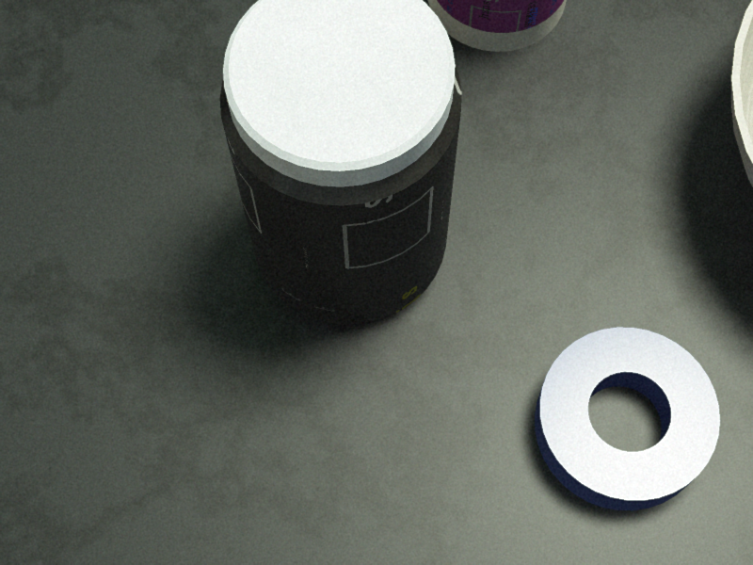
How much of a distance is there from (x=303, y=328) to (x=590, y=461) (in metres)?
0.13

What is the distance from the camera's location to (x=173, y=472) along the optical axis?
491mm

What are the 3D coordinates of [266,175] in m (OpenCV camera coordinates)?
(-0.036, -0.035, 0.406)

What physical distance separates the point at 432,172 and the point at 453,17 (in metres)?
0.16

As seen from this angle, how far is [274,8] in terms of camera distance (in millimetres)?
409

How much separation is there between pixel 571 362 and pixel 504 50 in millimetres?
155

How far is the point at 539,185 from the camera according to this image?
1.761 feet

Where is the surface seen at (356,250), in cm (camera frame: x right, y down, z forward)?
(-0.7, -1.1, 43.9)

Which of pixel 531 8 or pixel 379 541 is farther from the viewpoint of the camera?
pixel 531 8

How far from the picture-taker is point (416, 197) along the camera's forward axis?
41.9cm

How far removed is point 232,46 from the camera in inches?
15.88

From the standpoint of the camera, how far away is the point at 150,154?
544 mm

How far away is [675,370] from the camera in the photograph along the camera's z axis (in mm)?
485

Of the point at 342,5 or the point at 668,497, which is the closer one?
the point at 342,5

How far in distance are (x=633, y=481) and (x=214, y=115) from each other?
238 mm

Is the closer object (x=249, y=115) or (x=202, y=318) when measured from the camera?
(x=249, y=115)

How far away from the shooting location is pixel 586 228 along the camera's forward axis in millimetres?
529
